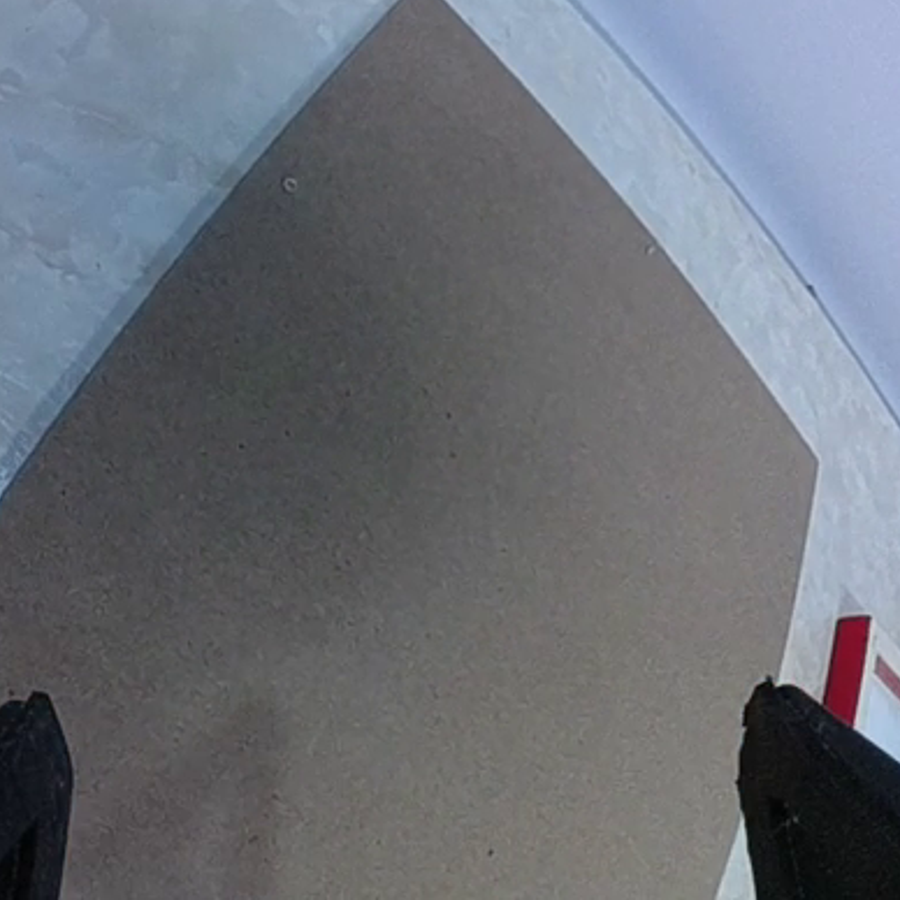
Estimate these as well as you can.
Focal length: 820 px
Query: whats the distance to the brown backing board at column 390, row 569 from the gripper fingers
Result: I estimate 117 millimeters.
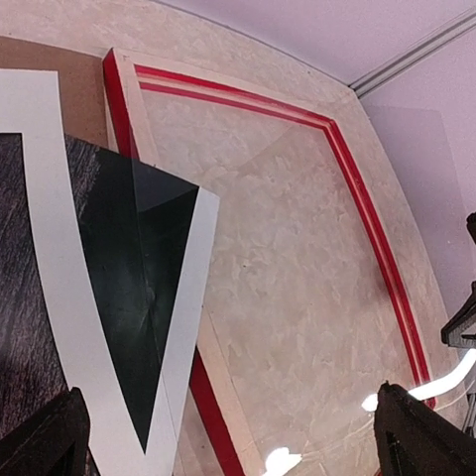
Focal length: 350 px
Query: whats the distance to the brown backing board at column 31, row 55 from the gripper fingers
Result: I estimate 239 millimeters.
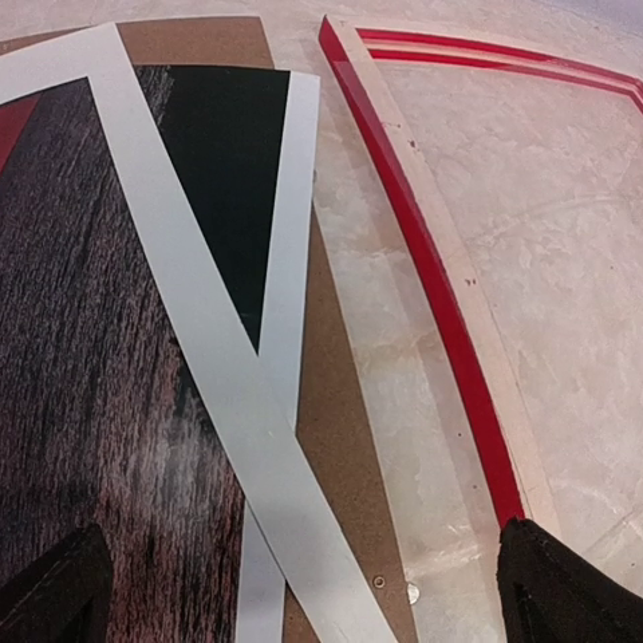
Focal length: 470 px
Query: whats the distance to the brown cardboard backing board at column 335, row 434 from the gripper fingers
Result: I estimate 80 millimeters.
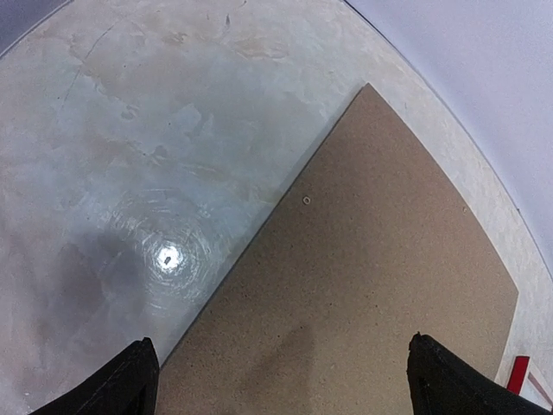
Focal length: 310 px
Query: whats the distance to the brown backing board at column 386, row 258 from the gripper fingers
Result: I estimate 120 millimeters.
